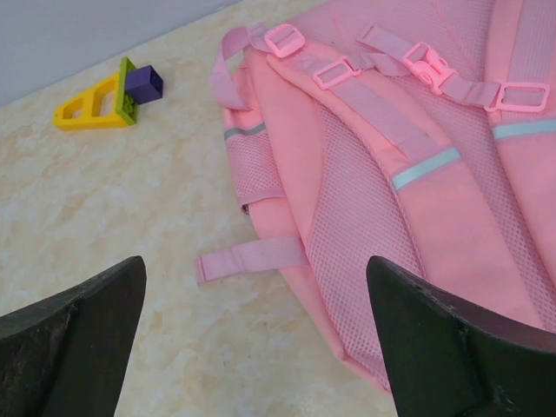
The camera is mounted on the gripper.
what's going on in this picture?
a dark two-fingered gripper is open above a pale, marbled surface with a pink strapped bag on the right and some small yellow, green and purple pieces at the upper left.
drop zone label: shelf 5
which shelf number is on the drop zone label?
the label says shelf 5.
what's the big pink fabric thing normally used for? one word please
carrying
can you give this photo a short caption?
robot gripper over a pink backpack
In this photo, does the loose strap at (254, 258) lie less than 0.68 m from the point the shot was taken from?
Yep.
